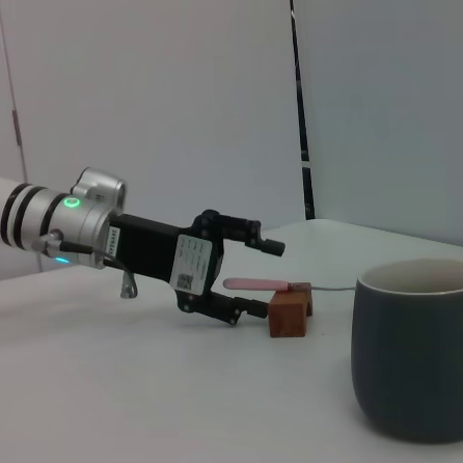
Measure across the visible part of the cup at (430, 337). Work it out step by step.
Physical span ≈ 11.6 cm
Endpoints: (430, 259), (430, 441)
Apparent span = 441 − 259 = 182 px
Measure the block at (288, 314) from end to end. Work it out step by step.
Physical span ≈ 3.3 cm
Endpoints: (268, 314), (305, 314)
Apparent span = 305 − 268 = 37 px
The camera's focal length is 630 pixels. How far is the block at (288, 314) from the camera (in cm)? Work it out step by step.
Depth = focal length × physical span / apparent span = 630 × 3.3 / 37 = 56.2 cm
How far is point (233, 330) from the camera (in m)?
0.581
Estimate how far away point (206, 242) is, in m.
0.550
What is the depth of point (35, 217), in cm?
55.4
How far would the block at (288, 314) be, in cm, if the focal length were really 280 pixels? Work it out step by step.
Depth = focal length × physical span / apparent span = 280 × 3.3 / 37 = 25.0 cm
